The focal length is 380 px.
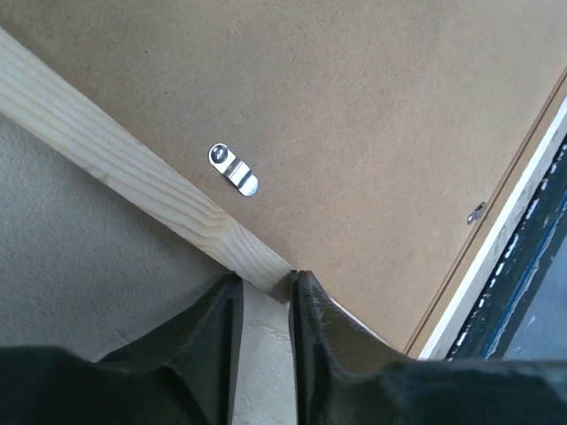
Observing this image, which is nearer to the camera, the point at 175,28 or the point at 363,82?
the point at 175,28

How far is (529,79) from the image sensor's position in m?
0.256

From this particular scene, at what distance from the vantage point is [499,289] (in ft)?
1.129

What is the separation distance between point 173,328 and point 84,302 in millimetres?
49

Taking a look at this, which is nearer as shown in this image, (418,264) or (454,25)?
(454,25)

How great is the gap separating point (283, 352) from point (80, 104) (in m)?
0.143

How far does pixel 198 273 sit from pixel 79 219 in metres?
0.047

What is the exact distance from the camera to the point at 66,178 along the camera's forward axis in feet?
0.353

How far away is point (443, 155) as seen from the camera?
21.0cm

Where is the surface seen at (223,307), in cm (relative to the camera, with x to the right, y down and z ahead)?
(-1.6, 2.6, 10.4)

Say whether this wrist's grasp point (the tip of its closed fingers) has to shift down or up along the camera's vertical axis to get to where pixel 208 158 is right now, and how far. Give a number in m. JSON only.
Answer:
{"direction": "up", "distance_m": 0.043}

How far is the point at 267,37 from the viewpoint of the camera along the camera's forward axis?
12.4 centimetres

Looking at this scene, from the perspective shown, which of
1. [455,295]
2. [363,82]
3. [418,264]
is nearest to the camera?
[363,82]

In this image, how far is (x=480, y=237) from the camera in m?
0.265

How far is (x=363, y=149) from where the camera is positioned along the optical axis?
0.165 m

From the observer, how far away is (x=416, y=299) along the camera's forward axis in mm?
234

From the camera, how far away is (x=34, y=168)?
10.2 centimetres

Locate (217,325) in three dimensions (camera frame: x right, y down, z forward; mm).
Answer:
(-16, 28, 93)

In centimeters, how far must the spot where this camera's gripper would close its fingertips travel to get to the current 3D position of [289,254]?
1.4

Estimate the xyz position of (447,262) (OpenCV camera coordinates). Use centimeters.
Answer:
(10.8, 3.3, 24.8)

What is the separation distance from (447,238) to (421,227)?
0.126ft

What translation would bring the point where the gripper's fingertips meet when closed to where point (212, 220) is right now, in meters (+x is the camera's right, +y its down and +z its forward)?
(-0.016, -0.024, -0.031)

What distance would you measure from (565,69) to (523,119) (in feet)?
0.230

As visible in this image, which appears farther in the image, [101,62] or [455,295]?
[455,295]

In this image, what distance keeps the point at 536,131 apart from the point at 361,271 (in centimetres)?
20.4

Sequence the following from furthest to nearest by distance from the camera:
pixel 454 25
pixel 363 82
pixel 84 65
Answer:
1. pixel 454 25
2. pixel 363 82
3. pixel 84 65

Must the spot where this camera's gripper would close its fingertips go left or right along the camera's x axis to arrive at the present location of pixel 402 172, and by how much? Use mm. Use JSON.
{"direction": "right", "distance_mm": 65}
